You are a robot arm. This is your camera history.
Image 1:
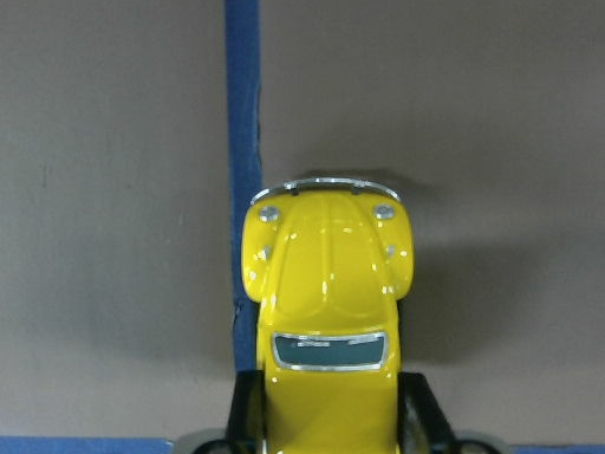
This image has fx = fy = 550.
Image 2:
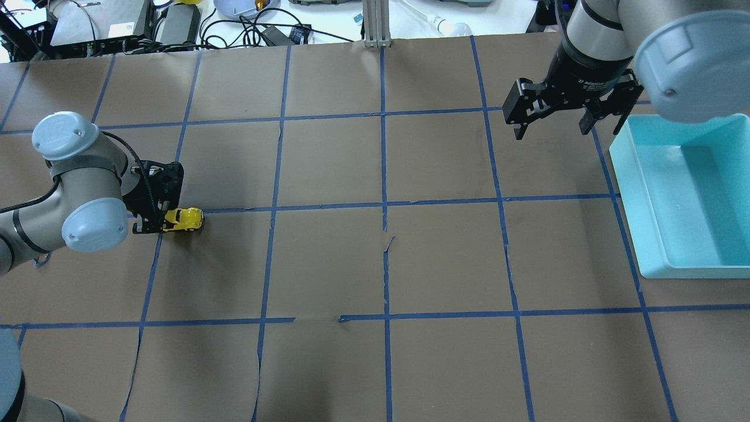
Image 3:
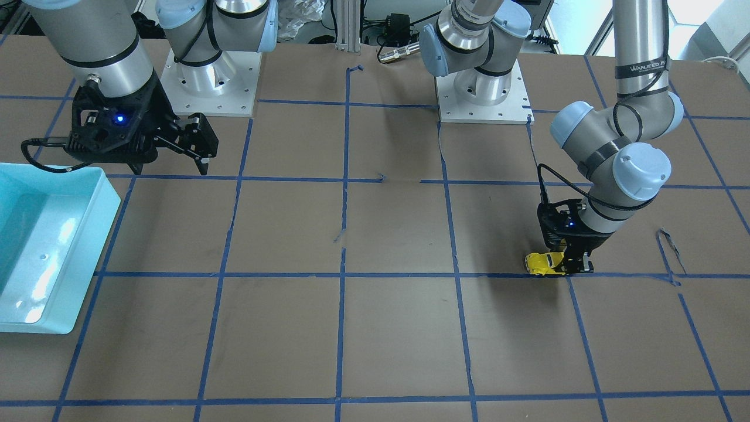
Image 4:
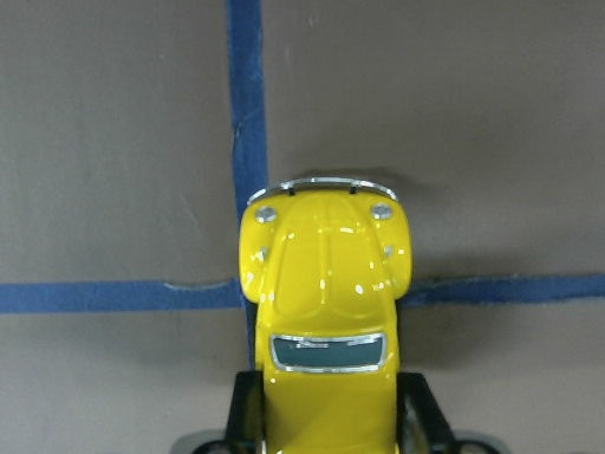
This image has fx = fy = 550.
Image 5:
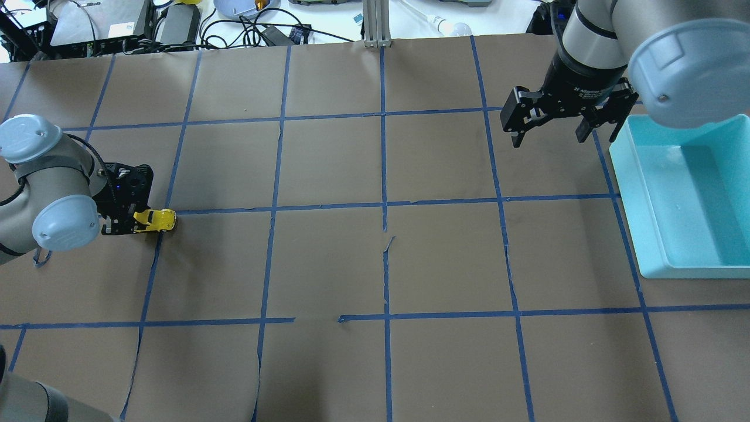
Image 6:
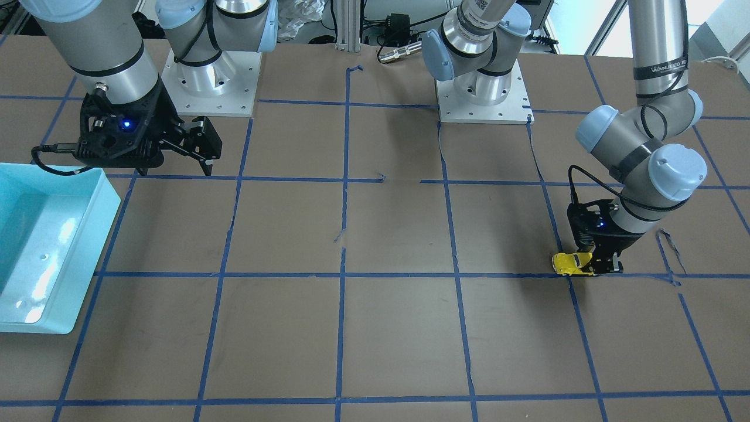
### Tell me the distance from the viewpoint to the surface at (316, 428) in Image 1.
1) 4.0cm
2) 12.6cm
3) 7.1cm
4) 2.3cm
2

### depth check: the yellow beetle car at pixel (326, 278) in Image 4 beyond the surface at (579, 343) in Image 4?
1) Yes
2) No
2

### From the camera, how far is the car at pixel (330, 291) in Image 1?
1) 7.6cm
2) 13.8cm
2

